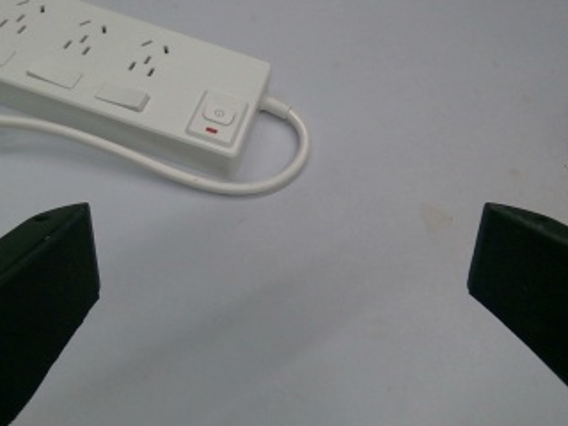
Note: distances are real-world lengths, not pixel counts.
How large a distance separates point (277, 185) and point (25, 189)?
0.15 metres

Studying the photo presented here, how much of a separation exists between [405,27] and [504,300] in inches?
13.13

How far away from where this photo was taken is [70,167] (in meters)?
0.22

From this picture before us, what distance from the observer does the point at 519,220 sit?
0.08 metres

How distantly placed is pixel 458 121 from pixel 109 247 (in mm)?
271

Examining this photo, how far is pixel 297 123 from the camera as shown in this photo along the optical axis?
0.857 ft

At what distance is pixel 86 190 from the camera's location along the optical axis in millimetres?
216

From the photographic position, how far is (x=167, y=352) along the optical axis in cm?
18.6

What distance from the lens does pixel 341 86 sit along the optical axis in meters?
0.30

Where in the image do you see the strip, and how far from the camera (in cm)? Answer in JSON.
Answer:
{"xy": [84, 75], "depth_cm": 22.5}

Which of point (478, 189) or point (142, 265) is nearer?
point (142, 265)

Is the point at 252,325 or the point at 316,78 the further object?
the point at 316,78

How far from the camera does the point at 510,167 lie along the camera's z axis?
29.9 cm

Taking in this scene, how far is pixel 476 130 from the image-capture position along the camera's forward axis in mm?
310

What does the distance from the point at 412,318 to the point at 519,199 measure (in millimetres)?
133

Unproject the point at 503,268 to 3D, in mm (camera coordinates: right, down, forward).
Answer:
(47, 12, 86)

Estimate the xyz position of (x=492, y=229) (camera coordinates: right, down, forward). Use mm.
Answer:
(46, 4, 88)

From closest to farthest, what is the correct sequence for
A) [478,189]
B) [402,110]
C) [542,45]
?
[478,189], [402,110], [542,45]
